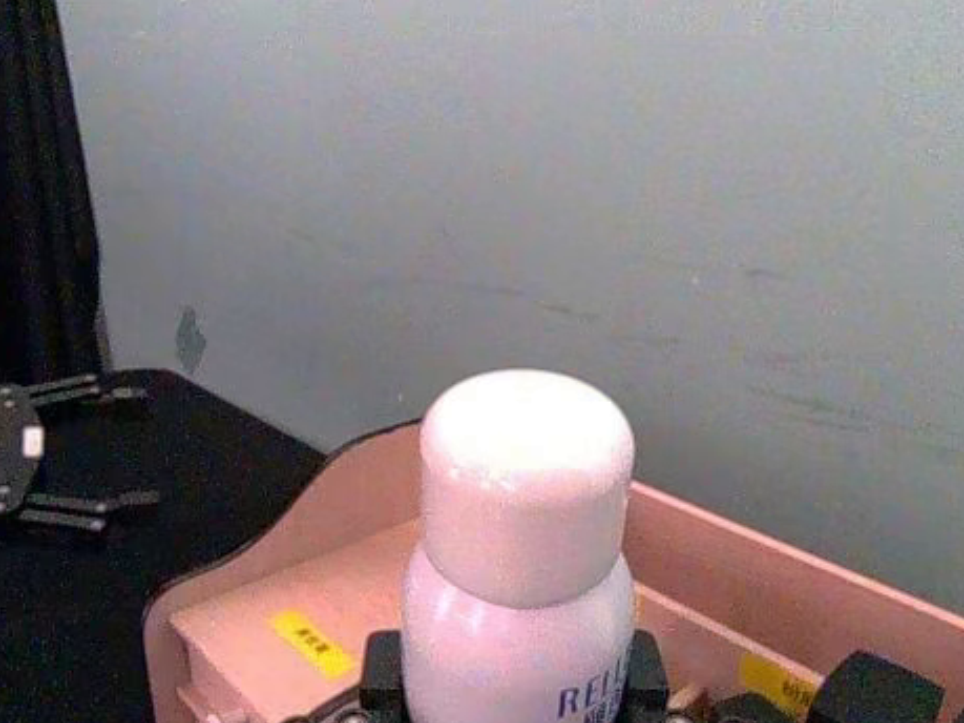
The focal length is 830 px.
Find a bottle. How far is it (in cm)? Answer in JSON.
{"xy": [515, 585], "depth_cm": 12.1}
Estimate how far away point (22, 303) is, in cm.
95.0
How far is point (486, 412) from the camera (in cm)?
12.2
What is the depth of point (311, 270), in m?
0.68
